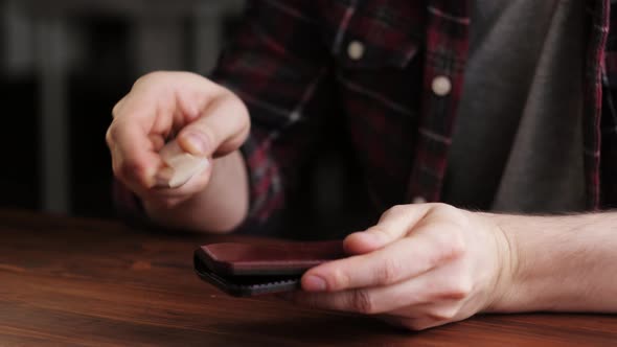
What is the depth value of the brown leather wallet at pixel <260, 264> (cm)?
70.3
